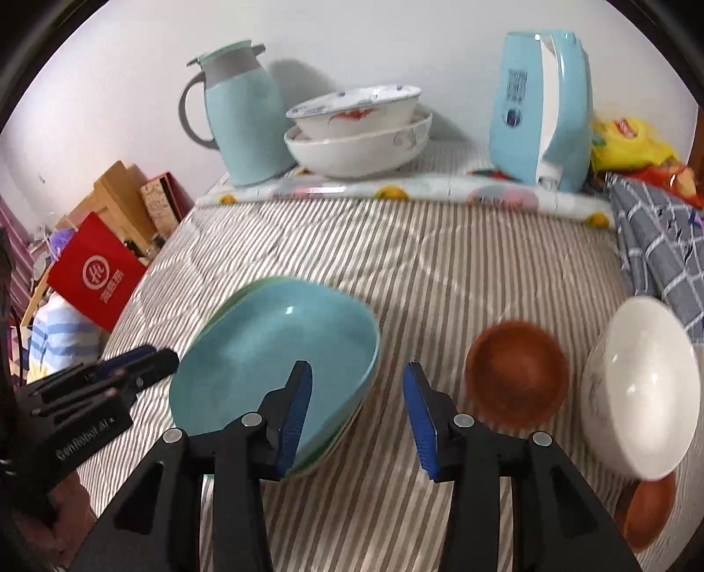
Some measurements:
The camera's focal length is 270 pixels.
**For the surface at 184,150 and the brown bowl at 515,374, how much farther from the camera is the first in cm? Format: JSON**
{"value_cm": 34.6}

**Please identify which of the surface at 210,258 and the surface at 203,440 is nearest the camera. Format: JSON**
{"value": "surface at 203,440"}

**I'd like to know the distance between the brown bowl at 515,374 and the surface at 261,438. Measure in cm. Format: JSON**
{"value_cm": 16.1}

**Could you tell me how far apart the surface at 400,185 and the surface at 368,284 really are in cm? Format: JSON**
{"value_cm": 12.5}

